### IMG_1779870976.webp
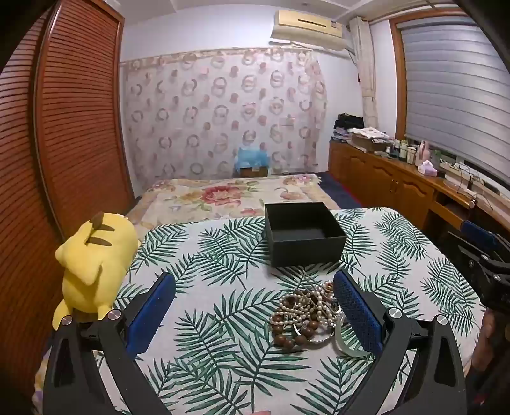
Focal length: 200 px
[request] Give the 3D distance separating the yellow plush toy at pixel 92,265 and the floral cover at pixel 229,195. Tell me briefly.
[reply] Looks like 0.98 meters.
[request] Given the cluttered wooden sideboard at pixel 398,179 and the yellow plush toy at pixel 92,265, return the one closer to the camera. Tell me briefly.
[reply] The yellow plush toy is nearer.
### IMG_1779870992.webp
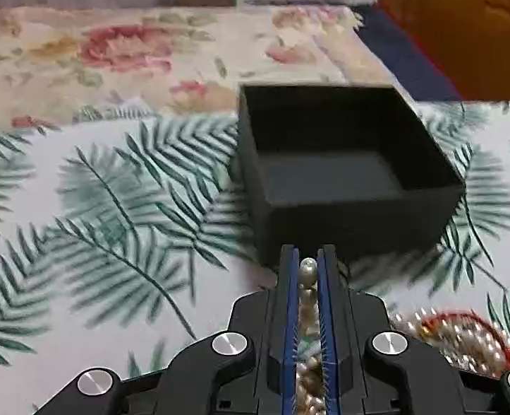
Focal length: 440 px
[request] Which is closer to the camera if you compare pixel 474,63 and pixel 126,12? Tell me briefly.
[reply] The nearer one is pixel 126,12.
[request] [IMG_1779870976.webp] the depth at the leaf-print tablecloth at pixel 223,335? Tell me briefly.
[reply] 0.22 meters or so.
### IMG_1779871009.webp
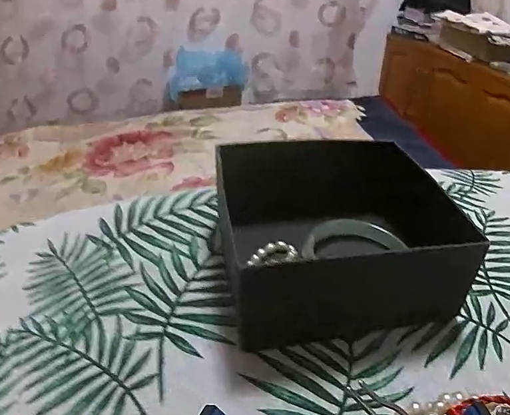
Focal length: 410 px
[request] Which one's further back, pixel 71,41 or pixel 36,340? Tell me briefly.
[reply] Pixel 71,41.
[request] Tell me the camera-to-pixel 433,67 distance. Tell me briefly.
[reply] That's 1.79 meters.
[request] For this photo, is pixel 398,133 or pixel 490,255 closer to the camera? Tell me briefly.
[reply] Pixel 490,255 is closer.
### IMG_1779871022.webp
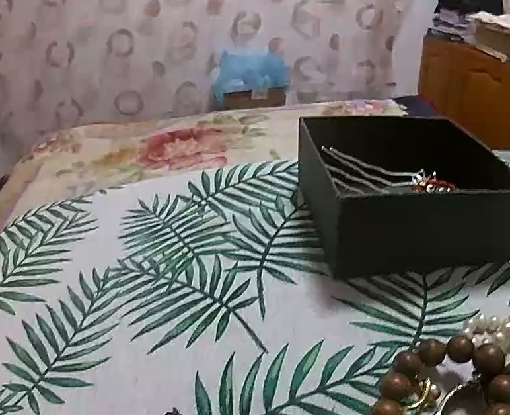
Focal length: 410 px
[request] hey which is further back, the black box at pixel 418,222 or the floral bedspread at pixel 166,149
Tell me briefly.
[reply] Farther: the floral bedspread
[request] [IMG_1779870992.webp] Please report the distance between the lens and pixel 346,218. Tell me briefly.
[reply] It's 0.24 meters away.
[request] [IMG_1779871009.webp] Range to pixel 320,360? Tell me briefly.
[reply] Looks like 0.19 meters.
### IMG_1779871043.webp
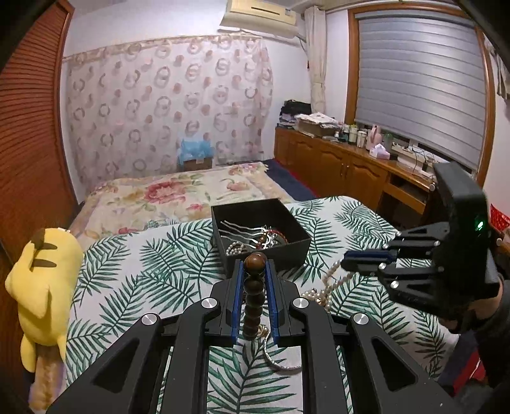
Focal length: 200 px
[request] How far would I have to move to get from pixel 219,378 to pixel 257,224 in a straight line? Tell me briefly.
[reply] 0.28 meters
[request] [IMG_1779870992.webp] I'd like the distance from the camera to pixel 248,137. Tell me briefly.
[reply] 0.29 meters or so.
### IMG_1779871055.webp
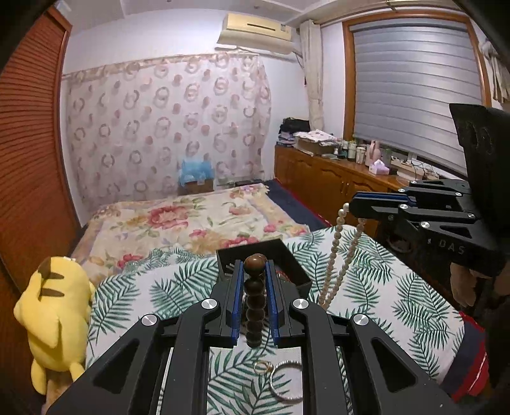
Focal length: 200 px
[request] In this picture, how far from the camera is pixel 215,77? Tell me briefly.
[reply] About 1.66 meters.
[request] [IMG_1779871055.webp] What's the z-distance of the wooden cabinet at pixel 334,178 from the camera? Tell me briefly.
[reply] Estimated at 1.57 meters.
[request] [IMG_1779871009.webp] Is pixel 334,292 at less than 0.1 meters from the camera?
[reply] No.
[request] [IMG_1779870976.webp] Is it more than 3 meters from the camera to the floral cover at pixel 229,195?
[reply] No.
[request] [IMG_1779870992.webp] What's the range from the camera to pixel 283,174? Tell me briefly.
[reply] 0.33 meters.
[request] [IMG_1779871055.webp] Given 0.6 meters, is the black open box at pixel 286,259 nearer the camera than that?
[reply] Yes.
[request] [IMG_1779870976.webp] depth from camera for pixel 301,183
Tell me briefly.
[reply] I'd say 1.46 meters.
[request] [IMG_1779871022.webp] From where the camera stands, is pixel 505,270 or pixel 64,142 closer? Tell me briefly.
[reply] Pixel 505,270 is nearer the lens.
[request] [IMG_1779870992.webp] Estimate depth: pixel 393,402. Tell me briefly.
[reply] Maybe 0.07 meters.
